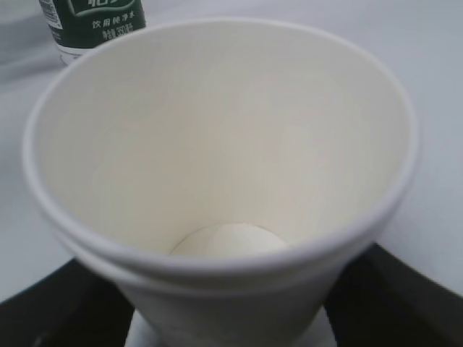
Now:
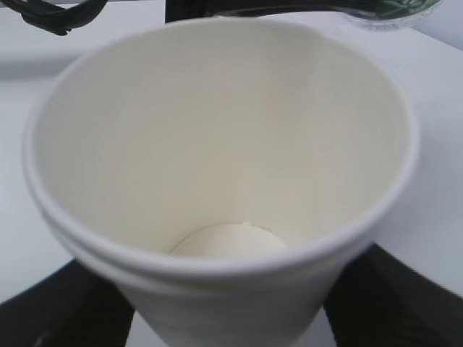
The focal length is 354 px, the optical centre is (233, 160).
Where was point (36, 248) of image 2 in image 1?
out of view
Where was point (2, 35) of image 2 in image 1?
out of view
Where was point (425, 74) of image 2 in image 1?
out of view
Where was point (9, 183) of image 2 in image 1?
out of view
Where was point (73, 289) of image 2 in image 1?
on the gripper
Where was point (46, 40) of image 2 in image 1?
out of view
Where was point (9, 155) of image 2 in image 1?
out of view
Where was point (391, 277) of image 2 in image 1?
on the gripper
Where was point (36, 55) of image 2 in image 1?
out of view
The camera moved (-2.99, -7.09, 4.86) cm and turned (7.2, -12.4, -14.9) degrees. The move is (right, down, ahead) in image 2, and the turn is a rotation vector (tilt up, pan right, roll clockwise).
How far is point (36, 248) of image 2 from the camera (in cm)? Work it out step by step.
Same point in image 1: out of view, so can't triangulate
Estimated depth ≈ 18.6 cm
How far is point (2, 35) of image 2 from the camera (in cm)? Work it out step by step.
Same point in image 1: out of view, so can't triangulate
Estimated depth ≈ 43.8 cm
